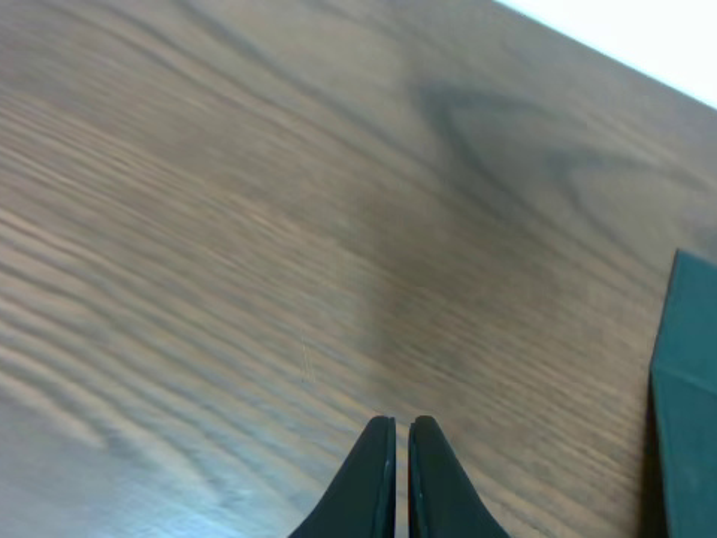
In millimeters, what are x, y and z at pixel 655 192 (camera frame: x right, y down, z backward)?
(190, -49, -294)

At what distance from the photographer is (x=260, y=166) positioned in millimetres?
281

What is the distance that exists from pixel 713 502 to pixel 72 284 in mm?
332

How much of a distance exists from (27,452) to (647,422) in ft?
1.03

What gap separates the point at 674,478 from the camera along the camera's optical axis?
8.55 inches

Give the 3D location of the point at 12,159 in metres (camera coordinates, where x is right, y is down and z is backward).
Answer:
(-0.184, -0.059, -0.273)

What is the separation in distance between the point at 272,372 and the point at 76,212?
0.13m

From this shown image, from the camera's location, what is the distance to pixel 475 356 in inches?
10.23

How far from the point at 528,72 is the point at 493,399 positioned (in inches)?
8.30

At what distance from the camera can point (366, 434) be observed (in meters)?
0.09

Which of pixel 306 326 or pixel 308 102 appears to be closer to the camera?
pixel 306 326

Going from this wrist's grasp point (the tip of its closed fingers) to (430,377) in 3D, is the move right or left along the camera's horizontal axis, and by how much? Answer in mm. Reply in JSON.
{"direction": "right", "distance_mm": 32}

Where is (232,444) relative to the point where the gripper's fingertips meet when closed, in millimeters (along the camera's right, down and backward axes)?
(-68, 52, -147)

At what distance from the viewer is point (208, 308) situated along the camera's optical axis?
258 millimetres

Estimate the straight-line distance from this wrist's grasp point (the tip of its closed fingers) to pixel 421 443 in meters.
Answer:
0.02

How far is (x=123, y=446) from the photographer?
239 millimetres

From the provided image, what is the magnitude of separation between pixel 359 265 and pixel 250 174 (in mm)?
81

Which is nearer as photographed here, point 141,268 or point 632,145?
point 141,268

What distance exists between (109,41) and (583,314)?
319 mm

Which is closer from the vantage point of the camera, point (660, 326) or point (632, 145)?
point (660, 326)

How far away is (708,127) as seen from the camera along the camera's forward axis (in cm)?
31.0

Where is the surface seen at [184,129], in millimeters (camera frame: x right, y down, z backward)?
(-98, -79, -284)

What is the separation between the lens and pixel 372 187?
282 millimetres

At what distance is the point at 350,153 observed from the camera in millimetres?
287

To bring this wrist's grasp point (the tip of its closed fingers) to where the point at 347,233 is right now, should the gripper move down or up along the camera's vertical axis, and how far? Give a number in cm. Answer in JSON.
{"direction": "up", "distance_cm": 5.4}
